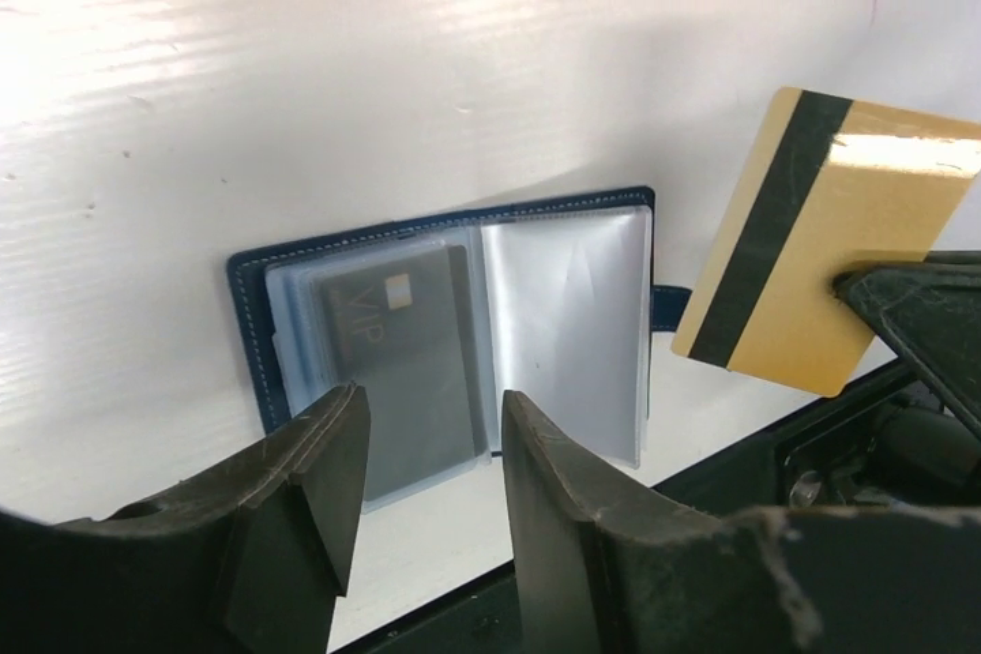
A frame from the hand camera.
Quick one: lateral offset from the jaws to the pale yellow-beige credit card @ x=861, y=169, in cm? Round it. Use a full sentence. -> Measured sideways from the fingers, the position of the pale yellow-beige credit card @ x=861, y=169 is 11 centimetres right.
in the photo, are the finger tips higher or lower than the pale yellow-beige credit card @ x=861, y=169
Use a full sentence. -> The finger tips are lower in the photo.
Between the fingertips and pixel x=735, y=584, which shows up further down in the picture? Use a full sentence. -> In the picture, pixel x=735, y=584 appears further down.
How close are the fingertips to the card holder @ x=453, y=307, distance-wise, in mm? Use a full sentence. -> Distance from the claw tips to the card holder @ x=453, y=307 is estimated at 65 millimetres.
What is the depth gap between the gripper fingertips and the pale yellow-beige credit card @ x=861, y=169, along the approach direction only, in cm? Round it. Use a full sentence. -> The along-axis distance from the fingertips to the pale yellow-beige credit card @ x=861, y=169 works out to 5 centimetres.
